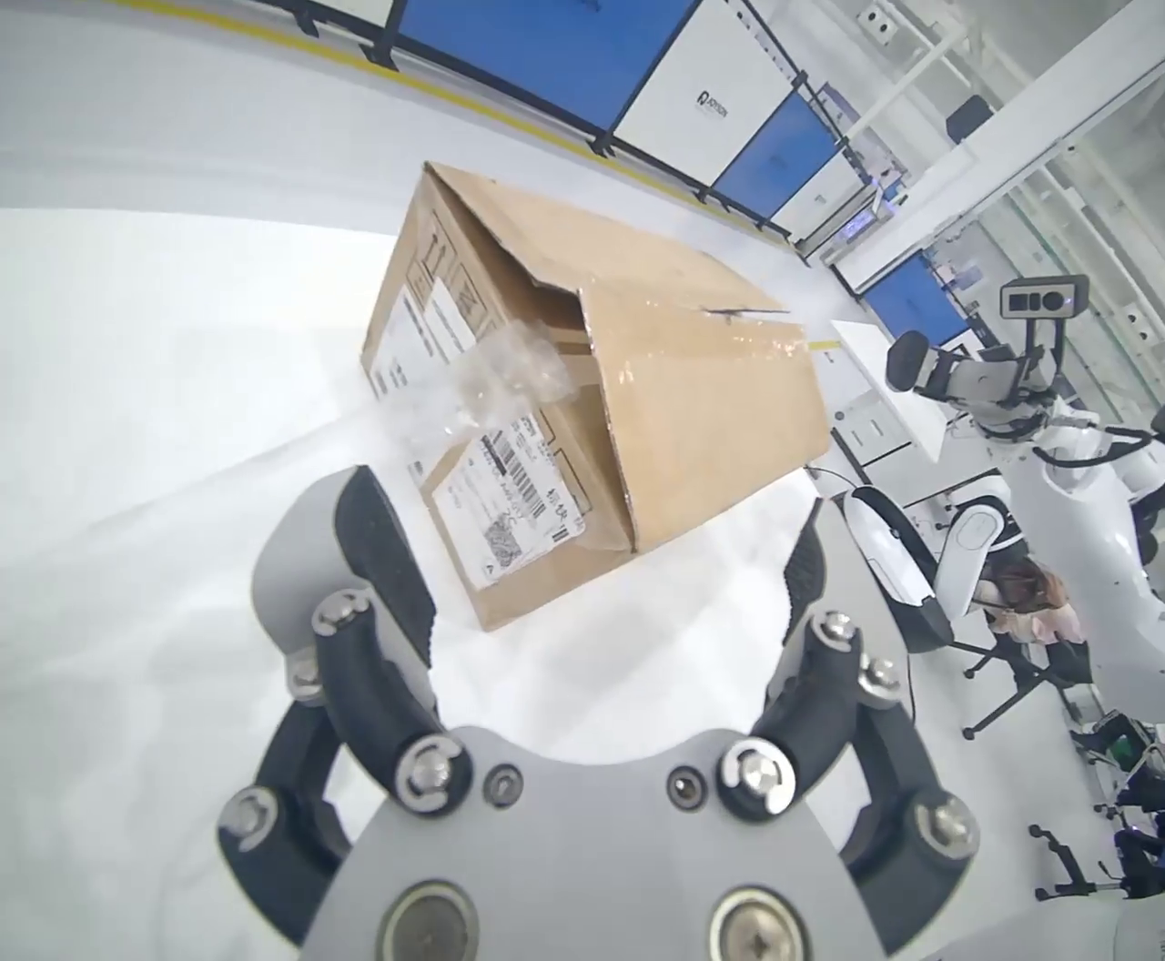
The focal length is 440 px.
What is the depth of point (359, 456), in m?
0.290
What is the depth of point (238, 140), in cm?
108.3
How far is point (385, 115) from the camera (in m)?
1.556
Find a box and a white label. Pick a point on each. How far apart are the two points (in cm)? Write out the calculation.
Box: pixel (689, 401), depth ≈ 22.9 cm
White label: pixel (507, 509), depth ≈ 23.8 cm
Gap across the image ≈ 11.3 cm
Depth gap = 23.8 - 22.9 = 0.9 cm
Straight-line distance = sqrt(gap across the image^2 + depth gap^2) = sqrt(11.3^2 + 0.9^2) = 11.3 cm
